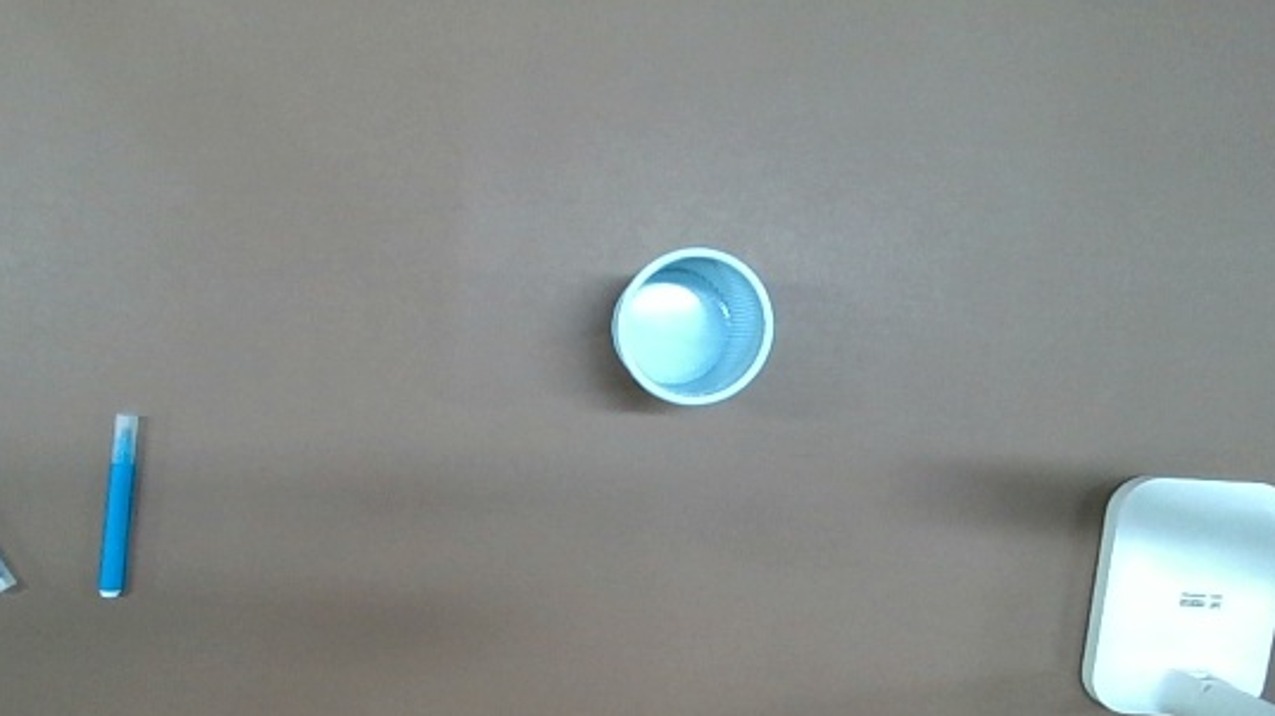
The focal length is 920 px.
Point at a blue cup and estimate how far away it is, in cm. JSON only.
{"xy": [695, 327], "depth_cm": 61.7}
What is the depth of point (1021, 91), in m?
0.594
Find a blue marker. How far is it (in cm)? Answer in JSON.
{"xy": [124, 450], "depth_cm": 64.1}
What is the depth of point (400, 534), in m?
0.653
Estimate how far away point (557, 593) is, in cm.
65.6
